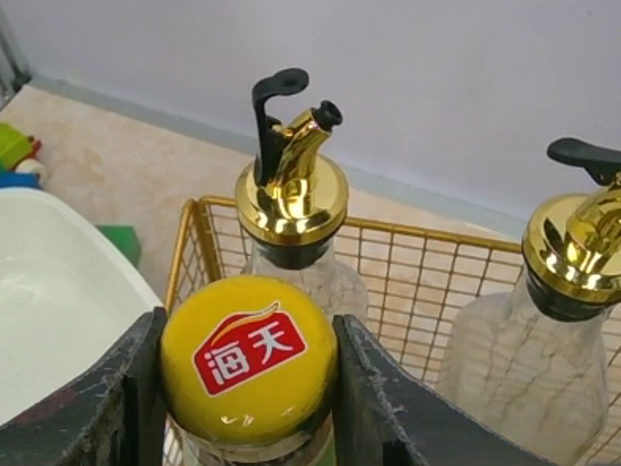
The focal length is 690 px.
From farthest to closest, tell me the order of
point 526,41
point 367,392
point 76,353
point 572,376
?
point 76,353, point 526,41, point 572,376, point 367,392

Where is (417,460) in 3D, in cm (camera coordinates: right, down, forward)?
(1.1, 2.4, 7.2)

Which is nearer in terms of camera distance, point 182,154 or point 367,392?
point 367,392

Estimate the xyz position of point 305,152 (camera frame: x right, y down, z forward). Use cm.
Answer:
(-0.2, -2.3, 19.6)

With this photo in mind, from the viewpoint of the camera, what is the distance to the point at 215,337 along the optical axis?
0.400 feet

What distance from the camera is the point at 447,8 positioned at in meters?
0.473

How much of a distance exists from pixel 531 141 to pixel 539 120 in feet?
0.073

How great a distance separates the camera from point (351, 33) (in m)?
0.520

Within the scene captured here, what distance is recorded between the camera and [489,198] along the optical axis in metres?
0.594

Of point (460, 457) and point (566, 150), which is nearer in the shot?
point (460, 457)

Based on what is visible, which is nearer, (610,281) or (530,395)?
(610,281)

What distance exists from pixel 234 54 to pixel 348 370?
1.673 feet

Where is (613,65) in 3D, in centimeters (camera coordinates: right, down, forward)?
(19.7, -10.9, 45.5)

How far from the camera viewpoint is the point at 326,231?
21.1cm

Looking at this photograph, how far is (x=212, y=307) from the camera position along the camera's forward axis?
0.125 meters

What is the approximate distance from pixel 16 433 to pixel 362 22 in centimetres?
47.0

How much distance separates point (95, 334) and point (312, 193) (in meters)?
0.360

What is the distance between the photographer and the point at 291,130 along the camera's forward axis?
19.3 cm

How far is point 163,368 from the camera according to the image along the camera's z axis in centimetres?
12.0

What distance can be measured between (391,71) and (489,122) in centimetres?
8.5

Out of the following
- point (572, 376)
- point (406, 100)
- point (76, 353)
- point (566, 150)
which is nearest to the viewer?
point (566, 150)

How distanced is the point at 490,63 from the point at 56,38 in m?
0.428

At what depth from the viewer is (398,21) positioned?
495 mm
